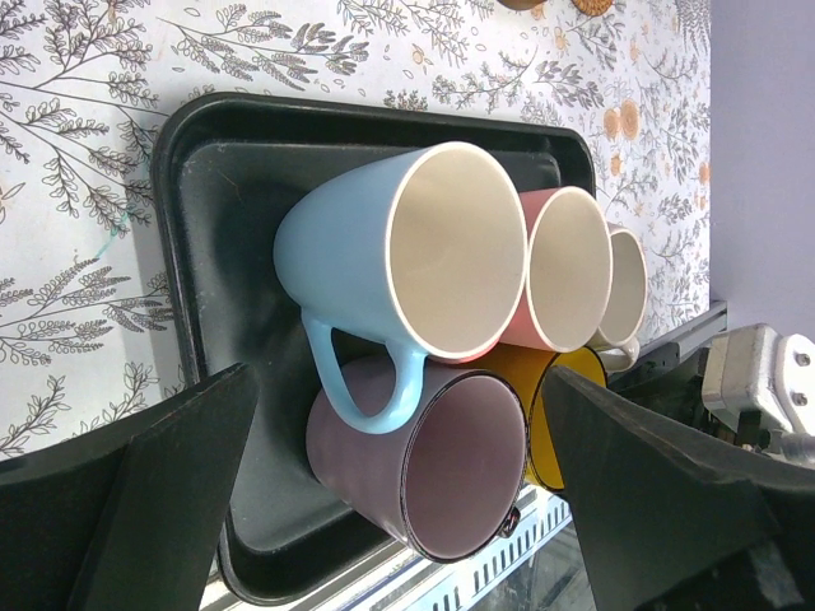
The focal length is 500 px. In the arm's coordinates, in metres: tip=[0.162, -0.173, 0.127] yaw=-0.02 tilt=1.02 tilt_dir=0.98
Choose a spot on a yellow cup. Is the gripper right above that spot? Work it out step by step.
Yellow cup: at (522, 365)
Where the gripper would land: (237, 337)
Error right in the picture ≈ 0.141 m
Error up in the picture ≈ -0.022 m
Picture right, in the arm's axes = (cos(yaw), sin(yaw)) = (cos(-0.02), sin(-0.02)) = (1.000, -0.020)
Picture up, in the arm's axes = (-sin(yaw), cos(yaw)) = (0.020, 1.000)
Move = error right * picture right + error up * picture up = 0.141 * (1.000, -0.020) + (-0.022) * (0.020, 1.000) = (0.141, -0.025) m
Target = tip + move = (0.162, -0.173) + (0.141, -0.025) = (0.303, -0.198) m
Distance to move = sqrt(0.141^2 + (-0.025)^2) = 0.143 m
Lined up (within 0.02 m)? 0.143 >= 0.02, so no
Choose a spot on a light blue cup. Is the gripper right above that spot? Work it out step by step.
Light blue cup: at (400, 255)
Where the gripper would land: (237, 337)
Error right in the picture ≈ 0.067 m
Error up in the picture ≈ 0.040 m
Picture right, in the arm's axes = (cos(yaw), sin(yaw)) = (cos(-0.02), sin(-0.02)) = (1.000, -0.020)
Picture up, in the arm's axes = (-sin(yaw), cos(yaw)) = (0.020, 1.000)
Move = error right * picture right + error up * picture up = 0.067 * (1.000, -0.020) + 0.040 * (0.020, 1.000) = (0.068, 0.039) m
Target = tip + move = (0.162, -0.173) + (0.068, 0.039) = (0.230, -0.134) m
Distance to move = sqrt(0.068^2 + 0.039^2) = 0.078 m
Lined up (within 0.02 m)? 0.078 >= 0.02, so no
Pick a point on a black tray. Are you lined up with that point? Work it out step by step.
Black tray: at (236, 159)
Where the gripper would land: (237, 337)
Error right in the picture ≈ 0.001 m
Error up in the picture ≈ 0.084 m
Picture right, in the arm's axes = (cos(yaw), sin(yaw)) = (cos(-0.02), sin(-0.02)) = (1.000, -0.020)
Picture up, in the arm's axes = (-sin(yaw), cos(yaw)) = (0.020, 1.000)
Move = error right * picture right + error up * picture up = 0.001 * (1.000, -0.020) + 0.084 * (0.020, 1.000) = (0.003, 0.084) m
Target = tip + move = (0.162, -0.173) + (0.003, 0.084) = (0.165, -0.089) m
Distance to move = sqrt(0.003^2 + 0.084^2) = 0.084 m
Lined up (within 0.02 m)? 0.084 >= 0.02, so no
